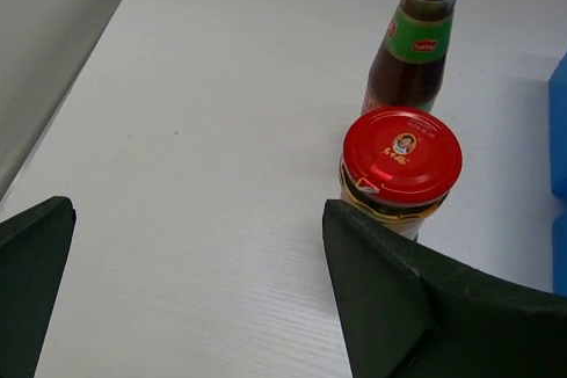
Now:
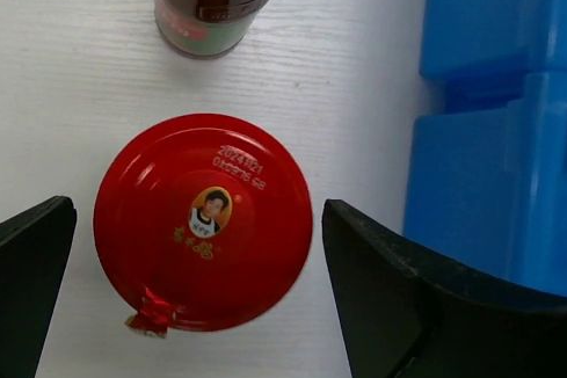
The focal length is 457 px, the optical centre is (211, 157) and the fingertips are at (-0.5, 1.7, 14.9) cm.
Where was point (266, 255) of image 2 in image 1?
[434, 167]
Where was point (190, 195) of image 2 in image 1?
[393, 135]
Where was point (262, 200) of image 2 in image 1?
[432, 142]
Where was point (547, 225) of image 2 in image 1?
out of view
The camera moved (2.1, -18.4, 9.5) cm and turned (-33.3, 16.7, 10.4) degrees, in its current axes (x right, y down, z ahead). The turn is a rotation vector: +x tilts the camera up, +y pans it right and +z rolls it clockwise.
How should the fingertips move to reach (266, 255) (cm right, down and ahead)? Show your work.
Same point in image 1: (434, 167)
Lens distortion: small
With the camera's turn undone = (434, 167) rotated by (33.3, -16.7, -10.4) degrees = (282, -151)
Parallax in y = -151 - 255 = -406 px
Pixels from centre = -151 - 157 = -308 px
Depth = (focal length * move down - pixels from centre * move ahead) / parallax = (457 * (-18.4) - (-308) * 9.5) / (-406) = (-8408.8 - (-2926)) / (-406) = -5482.8 / (-406) = 13.5 cm
Right of the camera = (x - centre x) * depth / focal length = (266 - 211) * 13.5 / 457 = 1.6 cm
Down from the camera = (y - centre y) * depth / focal length = (255 - 157) * 13.5 / 457 = 2.9 cm
From the fingertips = (right, down, depth) - fingertips = (1.6, 2.9, 13.5) - (-0.5, 1.7, 14.9) = (2.1, 1.2, -1.4) cm
Would closing now pinch that exact spot? maybe
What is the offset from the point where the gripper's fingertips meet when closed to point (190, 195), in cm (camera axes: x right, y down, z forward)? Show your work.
Same point in image 1: (393, 135)
Lens distortion: small
With the camera's turn undone = (393, 135) rotated by (33.3, -16.7, -10.4) degrees = (238, -191)
Parallax in y = -191 - 195 = -386 px
Pixels from centre = -191 - 157 = -348 px
Depth = (focal length * move down - pixels from centre * move ahead) / parallax = (457 * (-18.4) - (-348) * 9.5) / (-386) = (-8408.8 - (-3306)) / (-386) = -5102.8 / (-386) = 13.2 cm
Right of the camera = (x - centre x) * depth / focal length = (190 - 211) * 13.2 / 457 = -0.6 cm
Down from the camera = (y - centre y) * depth / focal length = (195 - 157) * 13.2 / 457 = 1.1 cm
From the fingertips = (right, down, depth) - fingertips = (-0.6, 1.1, 13.2) - (-0.5, 1.7, 14.9) = (-0.1, -0.6, -1.7) cm
Would closing now pinch that exact spot? maybe
